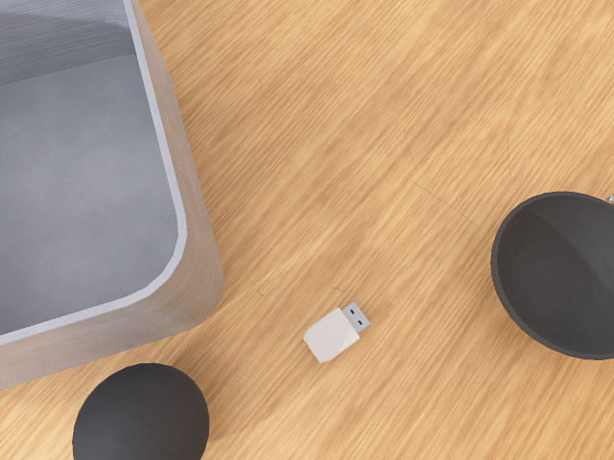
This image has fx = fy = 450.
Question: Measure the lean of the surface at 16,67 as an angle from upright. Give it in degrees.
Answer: 0

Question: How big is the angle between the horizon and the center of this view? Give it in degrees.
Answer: 71

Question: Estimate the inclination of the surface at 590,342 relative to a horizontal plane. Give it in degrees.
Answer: 56

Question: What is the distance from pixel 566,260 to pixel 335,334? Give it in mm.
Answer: 162

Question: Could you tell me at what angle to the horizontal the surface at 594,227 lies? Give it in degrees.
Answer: 55

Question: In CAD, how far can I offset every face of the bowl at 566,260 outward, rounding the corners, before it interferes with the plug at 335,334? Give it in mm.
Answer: 77

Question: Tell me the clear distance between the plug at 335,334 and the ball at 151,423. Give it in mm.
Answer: 66

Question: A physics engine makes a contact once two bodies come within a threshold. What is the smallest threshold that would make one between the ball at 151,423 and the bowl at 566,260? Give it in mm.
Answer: 175

